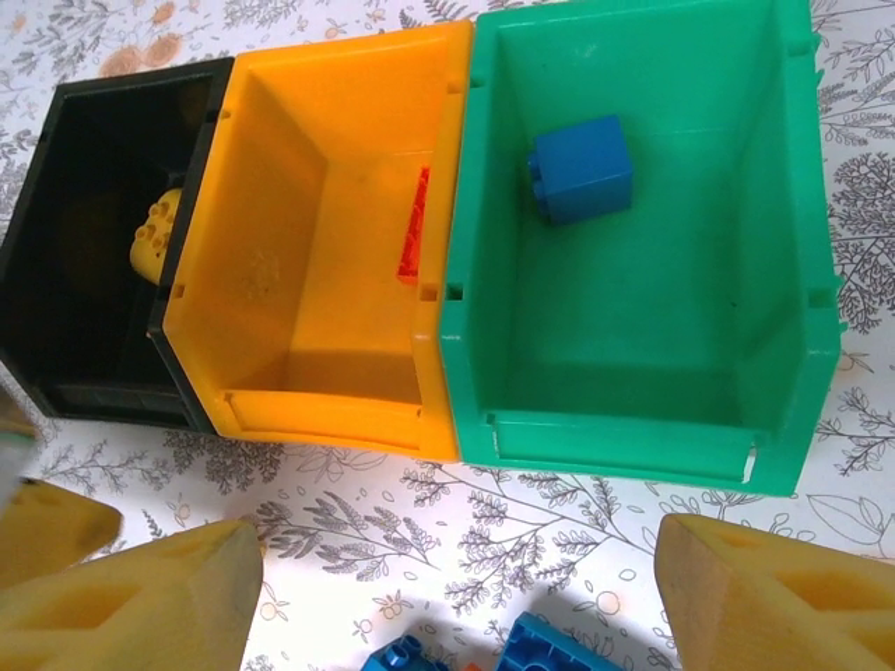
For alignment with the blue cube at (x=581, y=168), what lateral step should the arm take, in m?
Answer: Right by 0.057 metres
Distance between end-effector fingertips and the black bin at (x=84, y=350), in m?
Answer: 0.303 metres
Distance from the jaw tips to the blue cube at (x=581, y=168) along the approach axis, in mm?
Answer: 179 millimetres
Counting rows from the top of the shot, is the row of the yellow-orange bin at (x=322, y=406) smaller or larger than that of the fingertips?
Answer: Smaller
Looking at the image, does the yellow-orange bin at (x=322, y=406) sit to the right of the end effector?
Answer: Nope
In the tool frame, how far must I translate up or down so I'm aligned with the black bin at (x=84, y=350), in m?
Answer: Down by 0.067 metres
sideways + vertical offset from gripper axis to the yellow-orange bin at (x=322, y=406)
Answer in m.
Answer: Left by 0.055 metres, down by 0.055 metres
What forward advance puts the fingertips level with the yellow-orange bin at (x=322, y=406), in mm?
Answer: 130 millimetres
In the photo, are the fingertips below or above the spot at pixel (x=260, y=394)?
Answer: Below
